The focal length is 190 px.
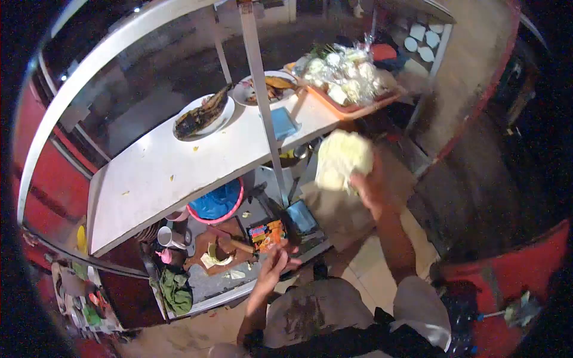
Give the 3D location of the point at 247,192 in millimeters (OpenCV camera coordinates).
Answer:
(-196, 80, 752)

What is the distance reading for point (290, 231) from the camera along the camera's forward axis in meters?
0.635

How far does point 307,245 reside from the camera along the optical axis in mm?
609

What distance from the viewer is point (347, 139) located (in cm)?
31.2

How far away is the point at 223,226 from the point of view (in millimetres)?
663

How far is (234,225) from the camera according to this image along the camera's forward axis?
66.3cm

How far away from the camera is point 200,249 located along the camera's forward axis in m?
0.602

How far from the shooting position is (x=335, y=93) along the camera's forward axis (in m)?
0.444

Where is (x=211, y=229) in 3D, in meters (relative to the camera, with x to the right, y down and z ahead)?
(-0.330, 0.223, 0.654)

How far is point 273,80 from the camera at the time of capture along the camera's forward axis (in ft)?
1.620

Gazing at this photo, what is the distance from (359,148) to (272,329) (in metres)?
0.418

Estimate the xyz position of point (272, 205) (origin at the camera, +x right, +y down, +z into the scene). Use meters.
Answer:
(-0.083, 0.126, 0.704)

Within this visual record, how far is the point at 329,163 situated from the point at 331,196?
42.7 centimetres

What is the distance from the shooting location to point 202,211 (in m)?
0.585

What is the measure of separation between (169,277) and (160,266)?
0.057 metres

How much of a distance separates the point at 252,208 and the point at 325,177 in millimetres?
483
